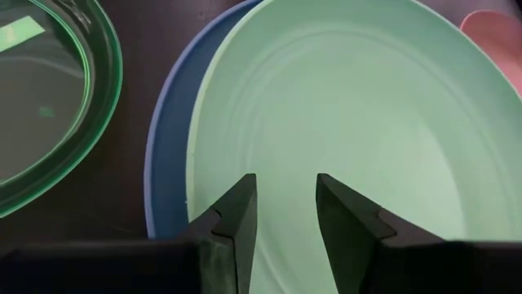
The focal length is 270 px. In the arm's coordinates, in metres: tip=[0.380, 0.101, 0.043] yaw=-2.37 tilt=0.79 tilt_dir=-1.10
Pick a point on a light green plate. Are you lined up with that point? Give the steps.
Light green plate: at (358, 122)
Going straight down, the gripper lands at: (258, 208)
Error right in the image: about 0.073 m
Error up in the image: about 0.064 m
Image right, in the arm's axes = (cos(yaw), sin(yaw)) = (cos(-2.37), sin(-2.37)) = (-0.717, -0.697)
Image up, in the arm's axes = (-sin(yaw), cos(yaw)) = (0.697, -0.717)
Move = error right * image right + error up * image up = 0.073 * (-0.717, -0.697) + 0.064 * (0.697, -0.717) = (-0.008, -0.097) m
Goal = tip + move = (0.380, 0.101) + (-0.008, -0.097) = (0.372, 0.004) m
Length of the move = sqrt((-0.008)^2 + (-0.097)^2) = 0.097 m
Lined up (within 0.02 m)? 0.097 >= 0.02, so no
